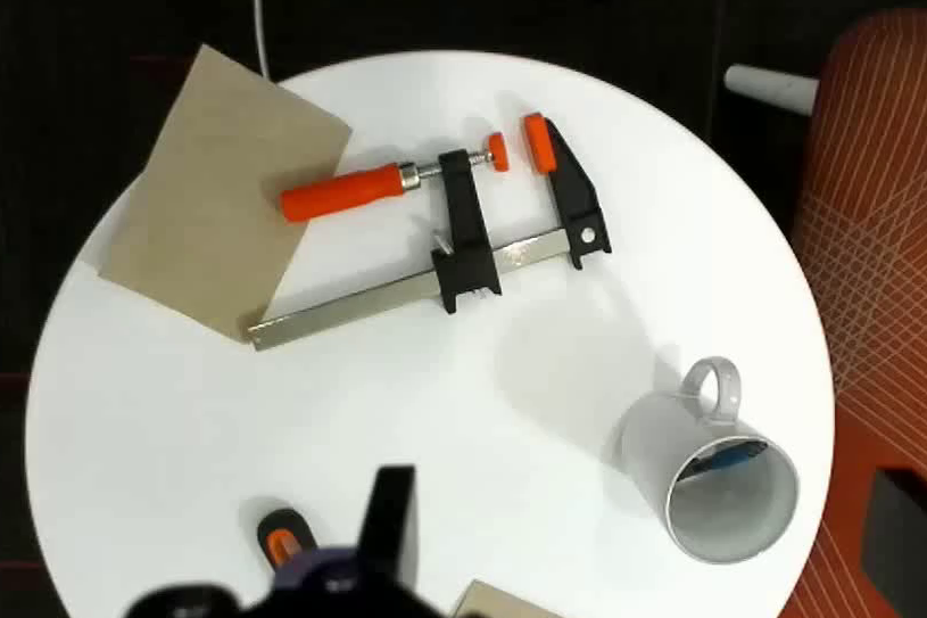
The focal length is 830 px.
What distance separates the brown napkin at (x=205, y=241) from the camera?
556 millimetres.
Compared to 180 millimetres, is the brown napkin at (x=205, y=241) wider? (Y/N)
N.
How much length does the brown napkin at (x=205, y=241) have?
162 millimetres.
